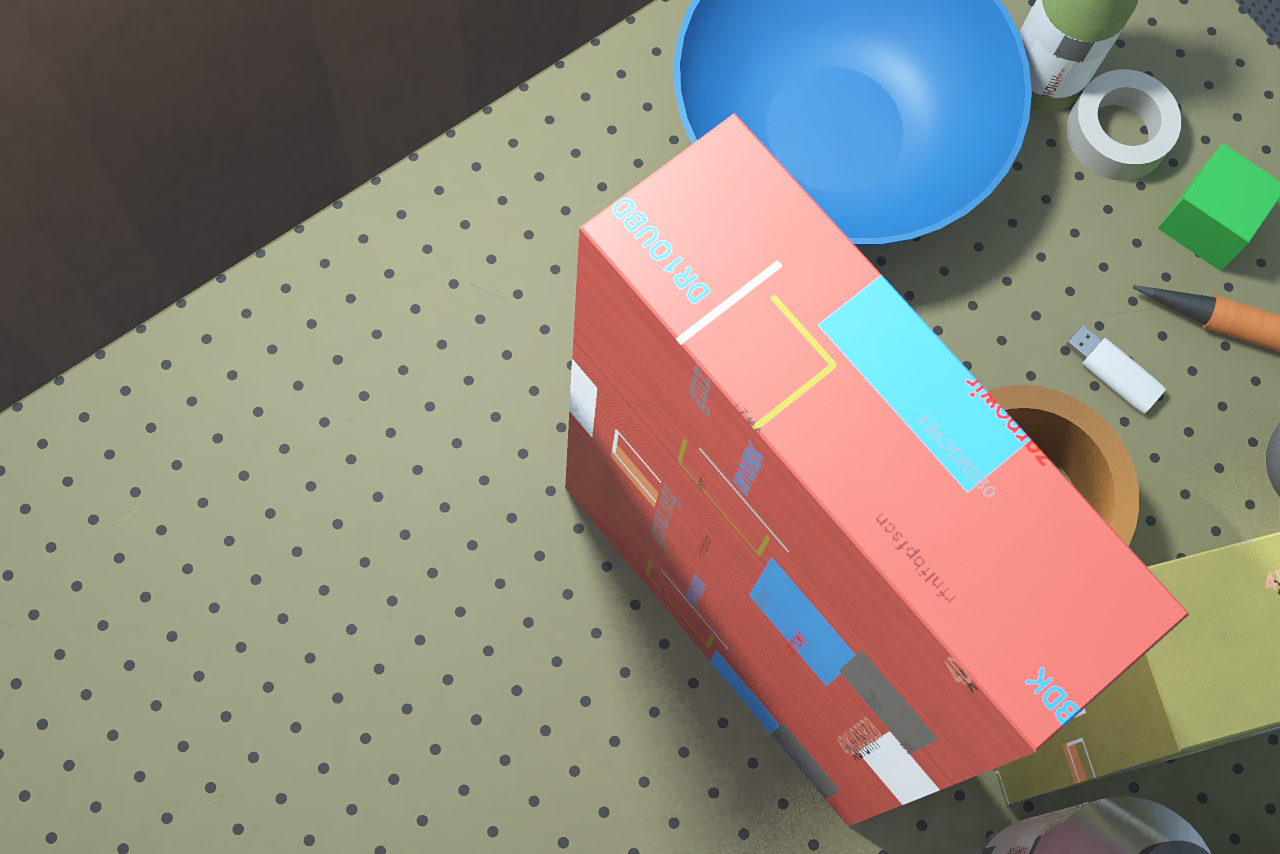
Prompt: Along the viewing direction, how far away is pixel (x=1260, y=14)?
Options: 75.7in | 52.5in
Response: 52.5in

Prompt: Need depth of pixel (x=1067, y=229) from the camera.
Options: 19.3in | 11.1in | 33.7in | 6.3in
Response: 33.7in

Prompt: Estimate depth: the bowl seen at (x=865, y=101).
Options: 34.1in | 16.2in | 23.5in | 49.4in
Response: 34.1in

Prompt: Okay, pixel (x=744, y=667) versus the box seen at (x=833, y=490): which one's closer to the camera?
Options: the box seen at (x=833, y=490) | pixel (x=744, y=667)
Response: the box seen at (x=833, y=490)

